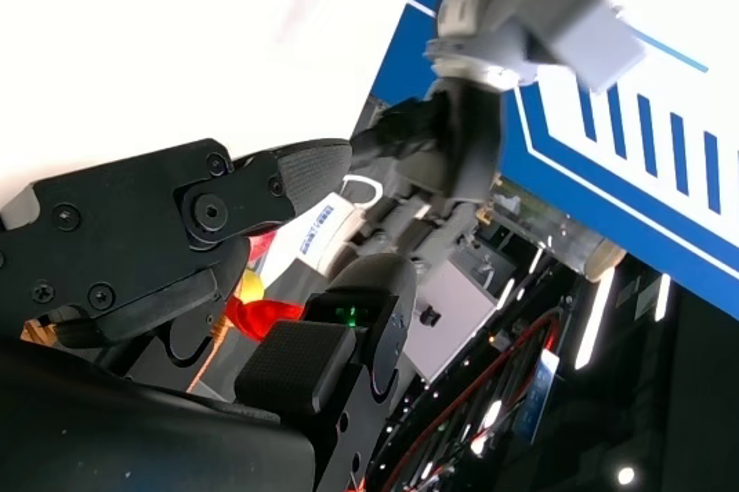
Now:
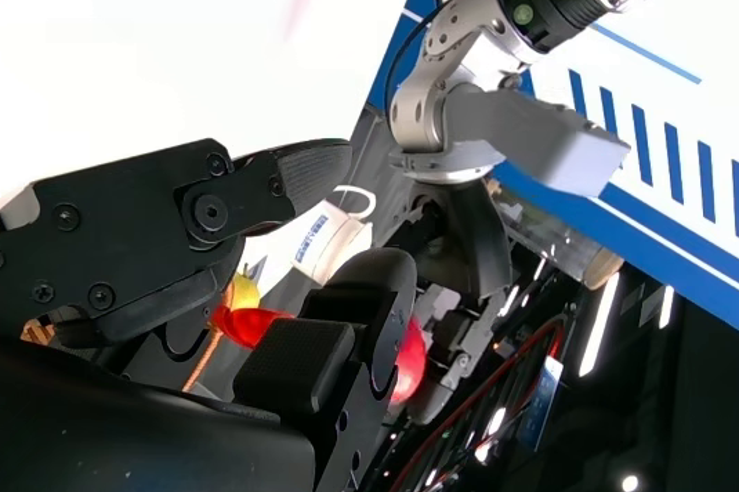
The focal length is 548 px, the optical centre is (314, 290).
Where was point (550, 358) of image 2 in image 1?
[546, 351]
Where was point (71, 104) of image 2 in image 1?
[71, 83]
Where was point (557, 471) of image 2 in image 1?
[553, 464]
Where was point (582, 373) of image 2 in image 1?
[578, 366]
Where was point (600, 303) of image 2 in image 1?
[596, 295]
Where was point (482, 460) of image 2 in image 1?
[478, 453]
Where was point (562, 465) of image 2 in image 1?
[558, 457]
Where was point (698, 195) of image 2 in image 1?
[703, 186]
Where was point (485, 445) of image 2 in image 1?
[481, 438]
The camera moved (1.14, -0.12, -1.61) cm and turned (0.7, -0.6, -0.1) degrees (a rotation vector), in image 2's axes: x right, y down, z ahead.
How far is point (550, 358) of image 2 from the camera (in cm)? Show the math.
In image 1: (546, 351)
Lens distortion: small
Corrected for the turn = (546, 351) rotated by (-0.7, 0.6, 0.1) degrees = (553, 358)
Shift in x = 553 - 550 = 3 px, too small to triangulate
Depth ≈ 433.8 cm
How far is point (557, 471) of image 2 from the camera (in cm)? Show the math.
In image 1: (553, 464)
Lens distortion: small
Corrected for the turn = (553, 464) rotated by (-0.7, 0.6, 0.1) degrees = (561, 473)
Shift in x = 561 - 557 = 4 px, too small to triangulate
Depth ≈ 364.6 cm
